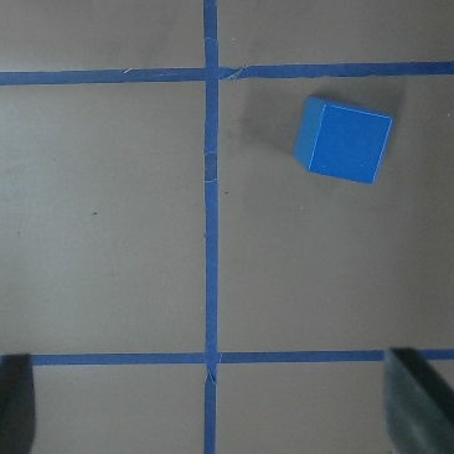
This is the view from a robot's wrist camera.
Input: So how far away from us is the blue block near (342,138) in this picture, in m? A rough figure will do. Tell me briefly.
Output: From the viewpoint of this photo, the blue block near (342,138) is 0.40 m away.
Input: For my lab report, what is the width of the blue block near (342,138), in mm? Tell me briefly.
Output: Measured across, the blue block near (342,138) comes to 62 mm.
